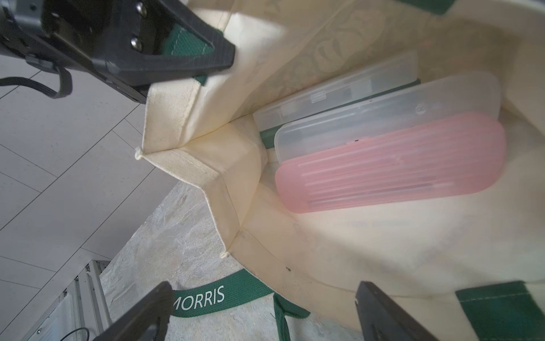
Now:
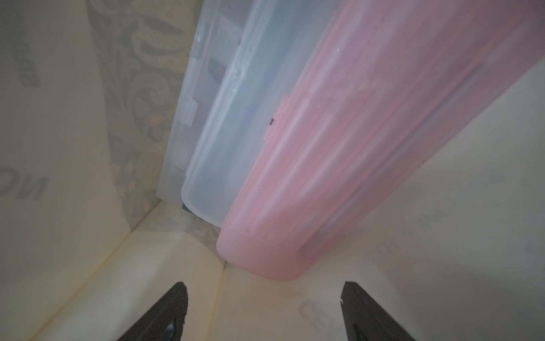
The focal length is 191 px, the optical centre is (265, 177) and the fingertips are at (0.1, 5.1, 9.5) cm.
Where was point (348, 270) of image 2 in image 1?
[324, 225]
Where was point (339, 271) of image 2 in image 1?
[319, 223]
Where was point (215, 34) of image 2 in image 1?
[361, 82]
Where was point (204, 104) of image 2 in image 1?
[327, 102]
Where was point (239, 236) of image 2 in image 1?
[295, 173]
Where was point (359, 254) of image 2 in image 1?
[334, 222]
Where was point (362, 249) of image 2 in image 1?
[336, 221]
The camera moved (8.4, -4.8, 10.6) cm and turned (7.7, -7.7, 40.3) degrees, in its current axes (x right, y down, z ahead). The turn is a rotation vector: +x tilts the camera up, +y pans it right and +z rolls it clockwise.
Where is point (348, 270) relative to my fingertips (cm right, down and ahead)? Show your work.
Match in image 1: (324, 225)
Lens distortion: small
With the camera's turn undone = (324, 225) rotated by (-7.7, 7.7, -40.3) degrees = (382, 191)
Shift in y = 191 - 270 = -79 px
Pixels from centre = 191 - 177 = 14 px
Depth = (focal length * move down - pixels from centre * move ahead) / shift = (191 * (-4.8) - 14 * 10.6) / (-79) = (-916.8 - 148.4) / (-79) = -1065.2 / (-79) = 13.5 cm
Right of the camera ~ 5.8 cm
Down from the camera ~ 6.0 cm
Offset = (right, down, depth) - fingertips = (5.8, 6.0, 13.5) - (0.1, 5.1, 9.5) = (5.7, 0.9, 4.0) cm
If I closed now, would that point be between the fingertips? no
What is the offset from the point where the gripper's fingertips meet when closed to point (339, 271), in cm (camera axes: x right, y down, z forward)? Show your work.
Match in image 1: (319, 223)
Lens distortion: small
With the camera's turn undone = (319, 223) rotated by (-7.7, 7.7, -40.3) degrees = (376, 193)
Shift in y = 193 - 271 = -78 px
Pixels from centre = 193 - 177 = 16 px
Depth = (focal length * move down - pixels from centre * move ahead) / shift = (191 * (-4.8) - 16 * 10.6) / (-78) = (-916.8 - 169.6) / (-78) = -1086.4 / (-78) = 13.9 cm
Right of the camera ~ 5.4 cm
Down from the camera ~ 6.4 cm
Offset = (right, down, depth) - fingertips = (5.4, 6.4, 13.9) - (0.1, 5.1, 9.5) = (5.3, 1.3, 4.4) cm
If I closed now, would that point be between the fingertips? no
